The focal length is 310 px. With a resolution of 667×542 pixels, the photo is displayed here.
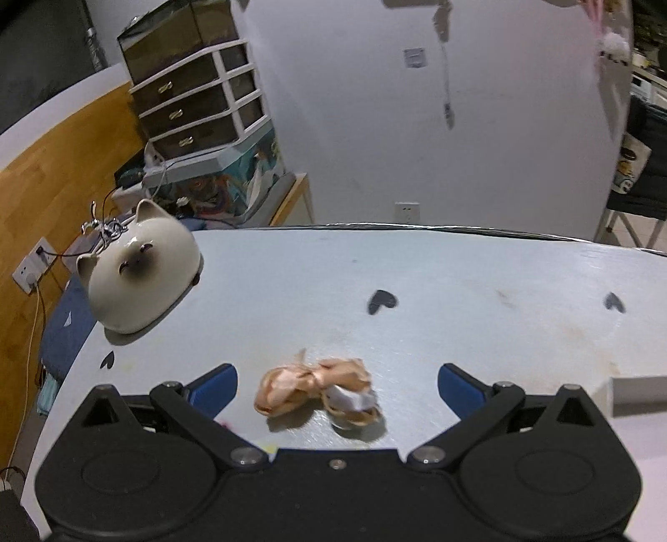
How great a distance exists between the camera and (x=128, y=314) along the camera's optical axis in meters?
0.31

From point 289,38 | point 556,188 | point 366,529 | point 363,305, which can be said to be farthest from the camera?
point 556,188

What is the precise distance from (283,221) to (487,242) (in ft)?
2.33

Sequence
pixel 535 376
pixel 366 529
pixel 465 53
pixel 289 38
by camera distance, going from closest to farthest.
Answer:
pixel 366 529, pixel 535 376, pixel 465 53, pixel 289 38

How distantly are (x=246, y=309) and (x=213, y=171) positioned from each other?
565 millimetres

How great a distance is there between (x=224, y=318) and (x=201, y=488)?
29.8cm

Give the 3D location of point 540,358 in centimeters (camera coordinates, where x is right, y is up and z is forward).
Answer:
(17.3, -5.9, 22.1)

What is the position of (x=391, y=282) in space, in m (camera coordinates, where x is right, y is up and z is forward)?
(0.053, 0.008, 0.313)

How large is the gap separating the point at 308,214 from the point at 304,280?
801mm

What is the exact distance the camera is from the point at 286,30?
0.64 meters

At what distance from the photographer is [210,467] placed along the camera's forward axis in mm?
52

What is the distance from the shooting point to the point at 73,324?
1.790 feet

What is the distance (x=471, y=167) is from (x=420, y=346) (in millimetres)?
791

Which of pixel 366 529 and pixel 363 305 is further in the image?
pixel 363 305

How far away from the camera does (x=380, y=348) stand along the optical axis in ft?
0.87

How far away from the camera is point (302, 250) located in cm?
37.3

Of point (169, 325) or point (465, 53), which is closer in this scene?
point (169, 325)

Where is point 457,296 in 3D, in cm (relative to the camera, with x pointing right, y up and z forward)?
(11.3, -0.6, 28.4)

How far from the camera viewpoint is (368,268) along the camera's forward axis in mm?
331

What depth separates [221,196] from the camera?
0.77 m

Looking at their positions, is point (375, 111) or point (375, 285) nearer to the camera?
point (375, 285)

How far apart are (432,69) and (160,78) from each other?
2.434 ft

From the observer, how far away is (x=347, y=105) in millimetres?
802
